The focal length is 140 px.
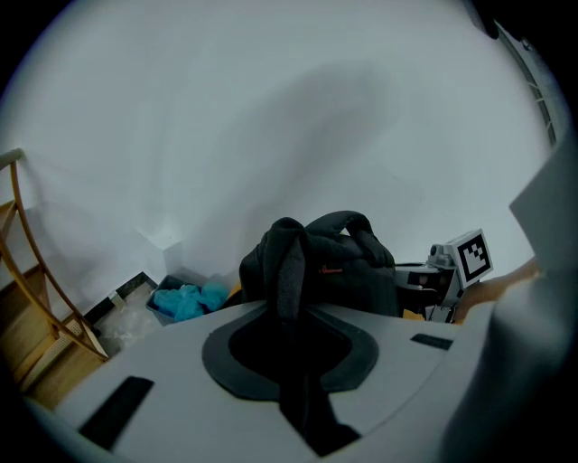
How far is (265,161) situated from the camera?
1.254 feet

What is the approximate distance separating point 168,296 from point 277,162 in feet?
1.94

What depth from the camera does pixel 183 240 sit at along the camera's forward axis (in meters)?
0.51

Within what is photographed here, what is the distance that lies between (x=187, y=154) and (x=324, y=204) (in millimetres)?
523

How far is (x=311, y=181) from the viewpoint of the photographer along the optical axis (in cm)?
38.5

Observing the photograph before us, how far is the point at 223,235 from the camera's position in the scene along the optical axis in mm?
472

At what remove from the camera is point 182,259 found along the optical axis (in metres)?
0.54

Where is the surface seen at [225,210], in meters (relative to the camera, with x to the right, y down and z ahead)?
(-0.221, -0.073, 0.446)

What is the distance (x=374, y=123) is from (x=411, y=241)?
0.42 m

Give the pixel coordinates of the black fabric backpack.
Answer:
(340, 270)

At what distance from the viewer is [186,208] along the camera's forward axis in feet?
1.51

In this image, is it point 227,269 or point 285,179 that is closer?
point 285,179

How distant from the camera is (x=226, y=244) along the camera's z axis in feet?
1.57

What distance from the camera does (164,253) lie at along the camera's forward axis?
460 mm

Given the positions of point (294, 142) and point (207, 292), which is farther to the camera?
point (207, 292)

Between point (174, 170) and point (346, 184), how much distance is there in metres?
0.63

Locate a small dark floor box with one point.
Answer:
(154,309)

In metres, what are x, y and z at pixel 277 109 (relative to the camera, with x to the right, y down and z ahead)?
(-0.032, -0.355, 0.321)
